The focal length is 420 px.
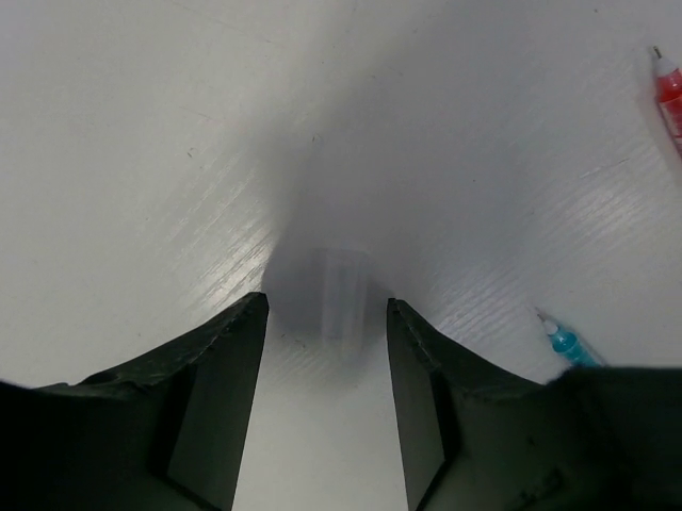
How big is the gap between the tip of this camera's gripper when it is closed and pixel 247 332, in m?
0.034

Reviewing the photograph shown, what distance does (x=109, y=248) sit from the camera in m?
0.155

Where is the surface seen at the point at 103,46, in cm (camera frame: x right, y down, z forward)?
(-7.6, -6.8, 13.3)

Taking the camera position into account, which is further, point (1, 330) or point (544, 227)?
point (1, 330)

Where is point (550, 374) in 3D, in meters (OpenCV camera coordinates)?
(0.079, 0.043, 0.157)

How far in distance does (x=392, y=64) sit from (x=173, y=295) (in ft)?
0.371

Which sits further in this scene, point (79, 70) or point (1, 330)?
point (1, 330)

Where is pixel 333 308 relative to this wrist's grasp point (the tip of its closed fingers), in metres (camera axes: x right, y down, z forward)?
(0.003, 0.001, 0.006)

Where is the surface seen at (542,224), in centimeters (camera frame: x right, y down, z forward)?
(6.7, -1.2, 13.9)

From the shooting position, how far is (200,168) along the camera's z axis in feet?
0.468

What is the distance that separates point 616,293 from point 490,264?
45 millimetres

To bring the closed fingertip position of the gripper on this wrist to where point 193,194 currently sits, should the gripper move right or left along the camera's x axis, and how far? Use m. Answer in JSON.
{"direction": "left", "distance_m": 0.045}

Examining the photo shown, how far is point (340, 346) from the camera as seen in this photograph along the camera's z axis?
0.160 metres

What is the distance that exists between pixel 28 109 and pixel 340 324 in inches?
5.18

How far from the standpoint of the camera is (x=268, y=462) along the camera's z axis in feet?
0.597

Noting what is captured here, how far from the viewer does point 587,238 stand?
13.9 cm

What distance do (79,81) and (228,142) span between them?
0.053 metres

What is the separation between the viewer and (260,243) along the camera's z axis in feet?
0.490

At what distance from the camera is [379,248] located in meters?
0.146

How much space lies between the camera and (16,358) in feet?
0.574

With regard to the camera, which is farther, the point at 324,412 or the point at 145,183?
the point at 324,412

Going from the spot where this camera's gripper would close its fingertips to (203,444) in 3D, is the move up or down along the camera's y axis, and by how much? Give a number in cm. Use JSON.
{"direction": "down", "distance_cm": 2.1}

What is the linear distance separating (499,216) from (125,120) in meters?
0.130

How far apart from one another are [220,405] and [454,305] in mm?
89

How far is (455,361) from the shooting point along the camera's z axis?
88 millimetres
